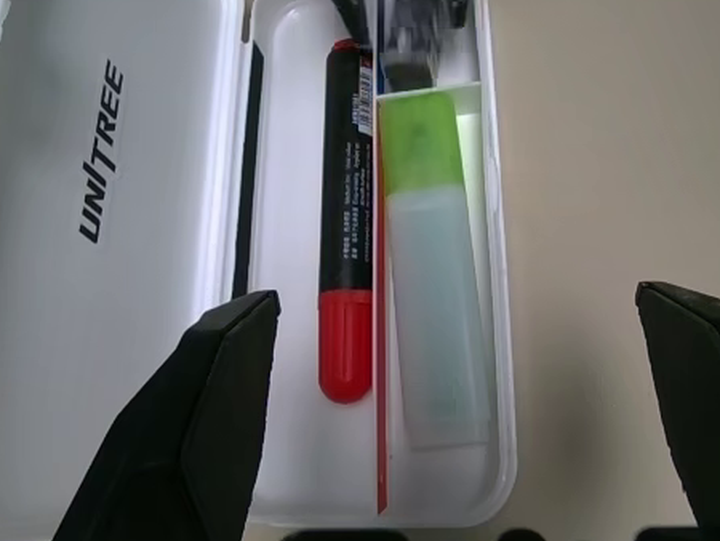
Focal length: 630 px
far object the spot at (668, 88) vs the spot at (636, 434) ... The spot at (668, 88).
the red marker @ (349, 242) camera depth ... 19.6 centimeters.
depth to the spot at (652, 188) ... 19.1 centimeters.
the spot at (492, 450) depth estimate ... 17.6 centimeters.
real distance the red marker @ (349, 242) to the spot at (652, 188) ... 9.6 centimeters.
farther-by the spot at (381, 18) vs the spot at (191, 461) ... 14.2 centimeters.
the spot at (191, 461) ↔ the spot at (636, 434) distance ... 13.2 centimeters.
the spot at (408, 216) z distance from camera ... 19.6 centimeters.
